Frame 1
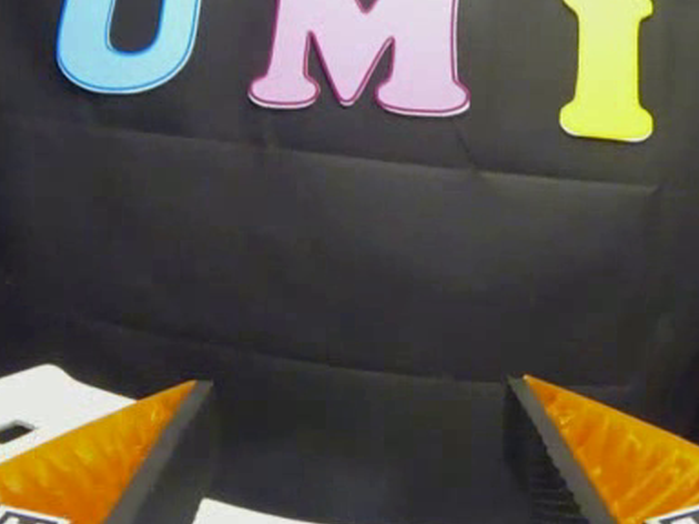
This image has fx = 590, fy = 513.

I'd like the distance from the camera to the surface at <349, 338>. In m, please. 1.032 metres
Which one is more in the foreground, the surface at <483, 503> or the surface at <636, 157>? The surface at <636, 157>
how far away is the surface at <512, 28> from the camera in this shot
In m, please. 0.911 metres
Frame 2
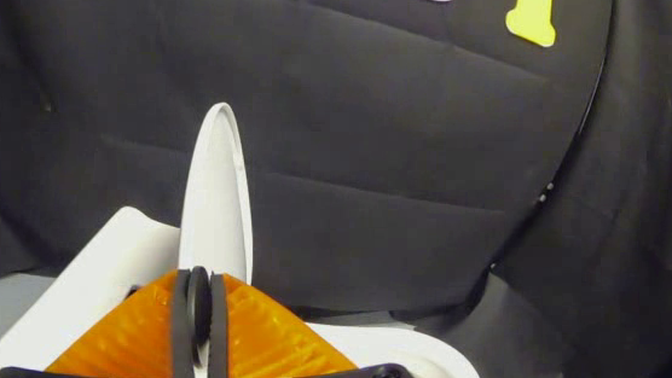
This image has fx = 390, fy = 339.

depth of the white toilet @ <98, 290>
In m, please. 0.356 metres
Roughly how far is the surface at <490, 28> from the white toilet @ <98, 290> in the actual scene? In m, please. 0.964 metres
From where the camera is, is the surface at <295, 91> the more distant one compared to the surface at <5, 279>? No
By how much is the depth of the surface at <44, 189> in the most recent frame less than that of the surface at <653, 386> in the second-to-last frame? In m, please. 0.183 metres
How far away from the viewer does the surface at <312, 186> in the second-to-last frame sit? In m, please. 0.990 metres
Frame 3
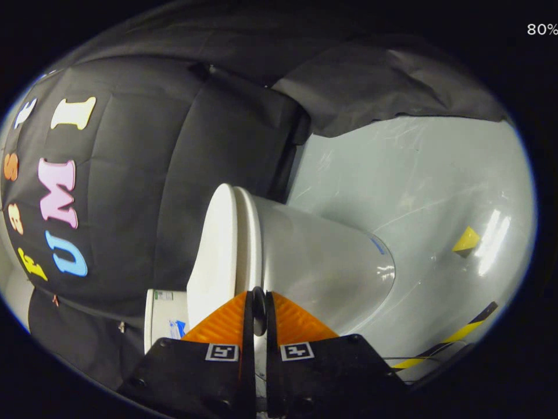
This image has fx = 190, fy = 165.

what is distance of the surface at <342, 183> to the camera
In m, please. 0.680 metres
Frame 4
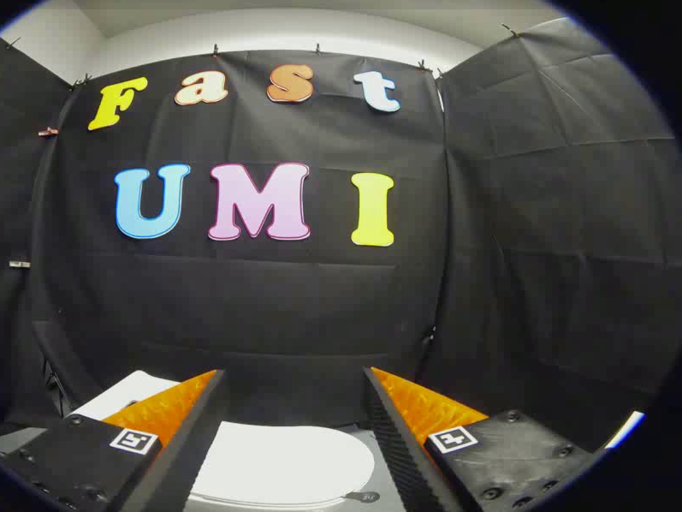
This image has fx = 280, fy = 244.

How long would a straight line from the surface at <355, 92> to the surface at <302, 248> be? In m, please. 0.859 metres
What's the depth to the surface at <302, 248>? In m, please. 1.014 metres
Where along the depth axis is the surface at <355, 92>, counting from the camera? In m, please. 1.048 metres
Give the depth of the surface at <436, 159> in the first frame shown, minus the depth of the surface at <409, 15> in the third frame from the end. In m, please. 0.195 metres
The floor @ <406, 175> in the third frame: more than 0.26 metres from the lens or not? Yes
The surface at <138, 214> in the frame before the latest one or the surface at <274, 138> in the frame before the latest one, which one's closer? The surface at <138, 214> in the frame before the latest one
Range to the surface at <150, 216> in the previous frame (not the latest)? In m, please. 0.733 metres
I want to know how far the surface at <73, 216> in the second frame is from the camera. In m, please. 0.880 metres
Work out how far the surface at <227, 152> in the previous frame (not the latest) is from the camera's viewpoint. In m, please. 0.822 metres
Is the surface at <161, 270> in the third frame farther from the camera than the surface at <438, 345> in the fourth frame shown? No
